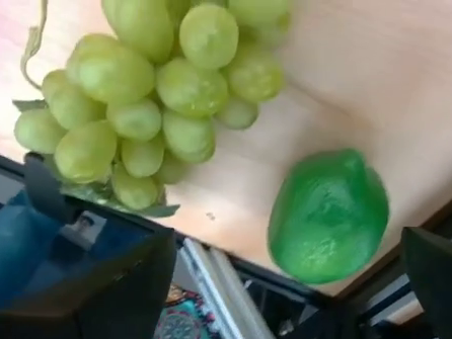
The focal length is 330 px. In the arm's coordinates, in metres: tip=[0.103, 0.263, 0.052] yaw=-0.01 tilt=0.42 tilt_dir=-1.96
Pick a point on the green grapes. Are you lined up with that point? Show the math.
Green grapes: at (148, 86)
Going straight down, the gripper lands at: (300, 137)
Gap right in the image ≈ -0.049 m
Gap up in the image ≈ 0.041 m
Image right, in the arm's axes = (cos(yaw), sin(yaw)) = (cos(-0.01), sin(-0.01)) = (1.000, -0.010)
Image up, in the arm's axes = (-sin(yaw), cos(yaw)) = (0.010, 1.000)
Move = gap right * image right + gap up * image up = -0.049 * (1.000, -0.010) + 0.041 * (0.010, 1.000) = (-0.049, 0.041) m
Goal = tip + move = (0.103, 0.263) + (-0.049, 0.041) = (0.054, 0.304) m
Distance to move = sqrt((-0.049)^2 + 0.041^2) = 0.064 m
Lined up (within 0.02 m)? 0.064 >= 0.02, so no
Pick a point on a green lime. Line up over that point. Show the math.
Green lime: at (329, 215)
Going straight down, the gripper lands at: (300, 137)
Gap right in the image ≈ 0.014 m
Gap up in the image ≈ -0.010 m
Image right, in the arm's axes = (cos(yaw), sin(yaw)) = (cos(-0.01), sin(-0.01)) = (1.000, -0.010)
Image up, in the arm's axes = (-sin(yaw), cos(yaw)) = (0.010, 1.000)
Move = gap right * image right + gap up * image up = 0.014 * (1.000, -0.010) + (-0.010) * (0.010, 1.000) = (0.014, -0.010) m
Goal = tip + move = (0.103, 0.263) + (0.014, -0.010) = (0.117, 0.253) m
Distance to move = sqrt(0.014^2 + (-0.010)^2) = 0.017 m
Already lined up (within 0.02 m)? 0.017 < 0.02, so yes
